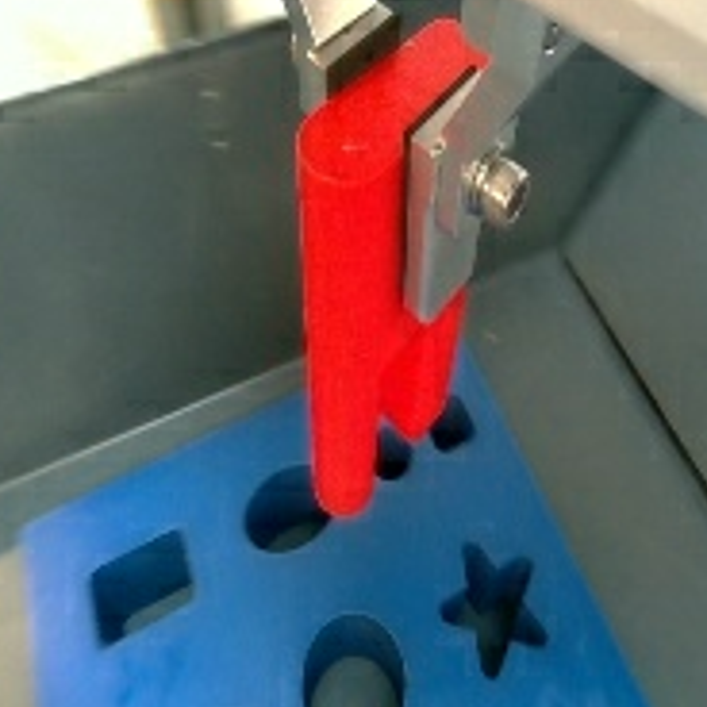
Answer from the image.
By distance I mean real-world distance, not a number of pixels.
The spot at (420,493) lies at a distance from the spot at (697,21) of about 23 cm.
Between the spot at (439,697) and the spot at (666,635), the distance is 14 cm.
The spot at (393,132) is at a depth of 12 cm.
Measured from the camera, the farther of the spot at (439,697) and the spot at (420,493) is the spot at (420,493).
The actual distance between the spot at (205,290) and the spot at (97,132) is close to 8 cm.
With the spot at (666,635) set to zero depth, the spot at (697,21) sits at -24 cm.
